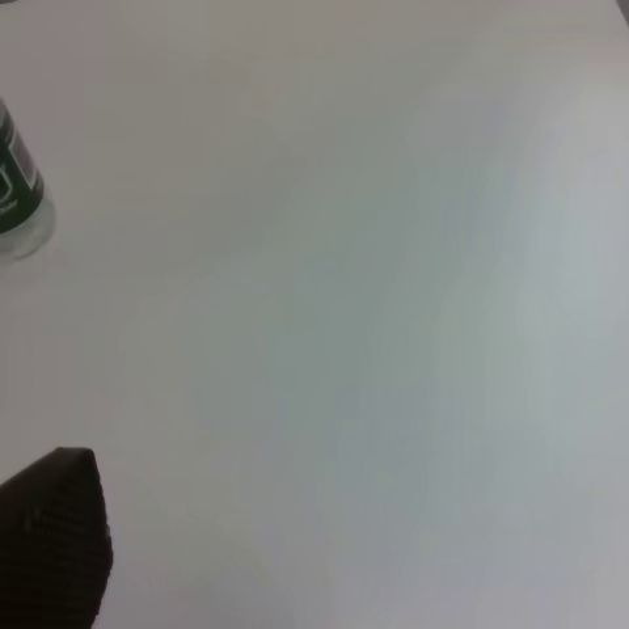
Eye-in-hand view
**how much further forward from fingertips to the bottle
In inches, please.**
11.9

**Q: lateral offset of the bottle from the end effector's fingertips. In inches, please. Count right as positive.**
-7.6

